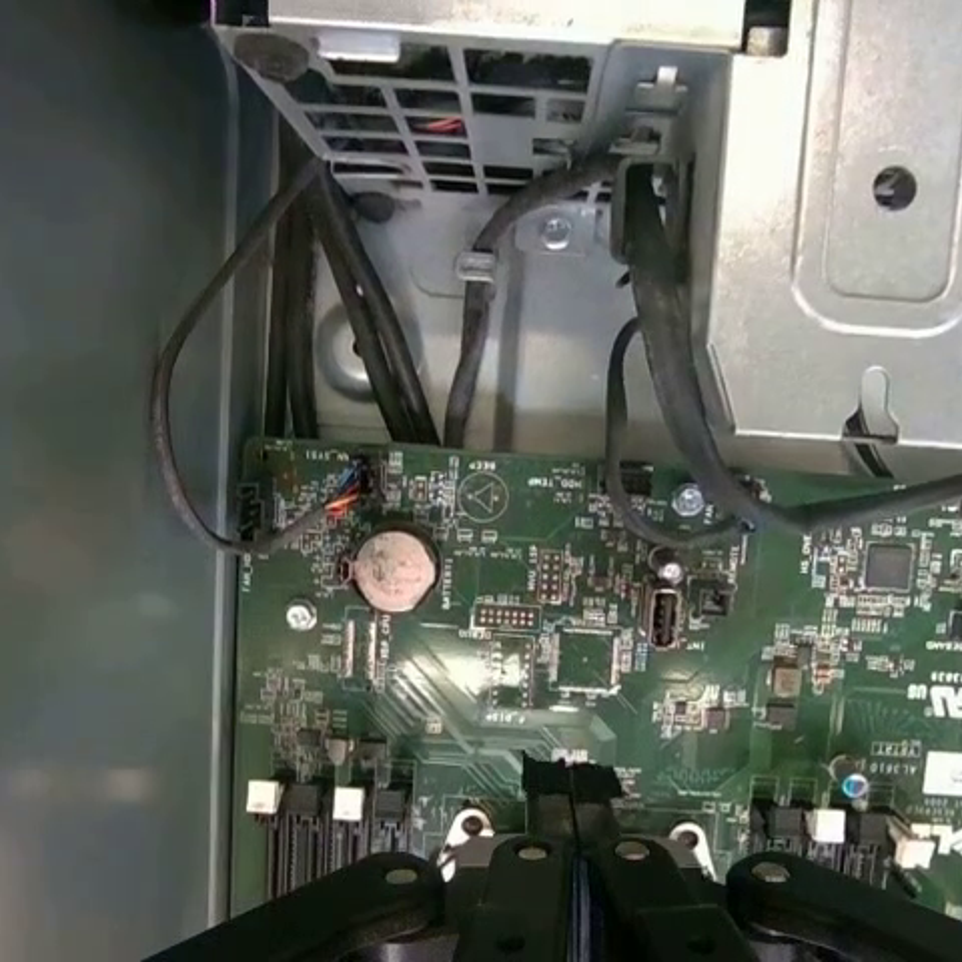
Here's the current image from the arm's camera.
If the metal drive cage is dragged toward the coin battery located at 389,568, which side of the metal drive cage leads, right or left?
left
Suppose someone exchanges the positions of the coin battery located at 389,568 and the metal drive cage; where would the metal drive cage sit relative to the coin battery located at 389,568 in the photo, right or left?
left
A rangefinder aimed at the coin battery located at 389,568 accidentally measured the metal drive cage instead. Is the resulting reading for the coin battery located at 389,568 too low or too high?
too low
